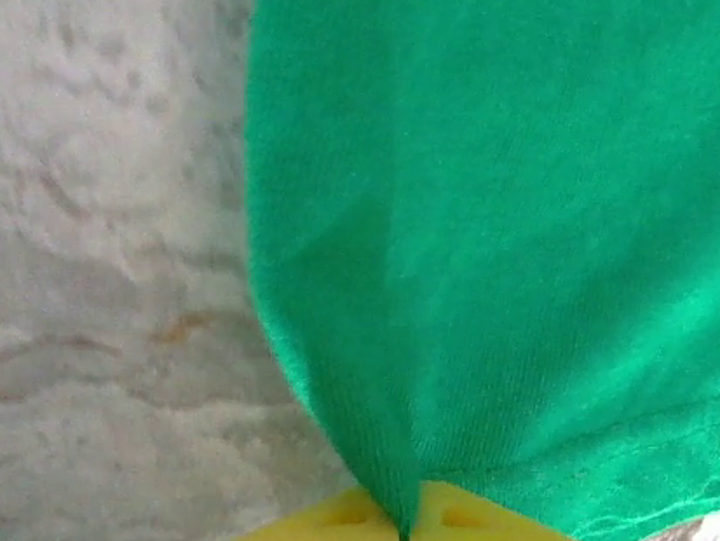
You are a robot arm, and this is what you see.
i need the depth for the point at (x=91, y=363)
The point at (x=91, y=363) lies at roughly 8.0 cm from the camera.

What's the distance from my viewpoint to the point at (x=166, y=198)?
From the lens, the point at (x=166, y=198) is about 7.5 cm away.

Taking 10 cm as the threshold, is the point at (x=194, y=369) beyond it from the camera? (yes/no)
No

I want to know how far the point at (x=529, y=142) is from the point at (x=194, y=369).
The vector from the point at (x=529, y=142) to the point at (x=194, y=369) has a length of 5.2 cm.

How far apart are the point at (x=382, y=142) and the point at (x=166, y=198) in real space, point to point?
Going straight from the point at (x=382, y=142) to the point at (x=166, y=198) covers 2.6 cm.

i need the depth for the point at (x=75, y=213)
The point at (x=75, y=213) is at a depth of 7.2 cm.

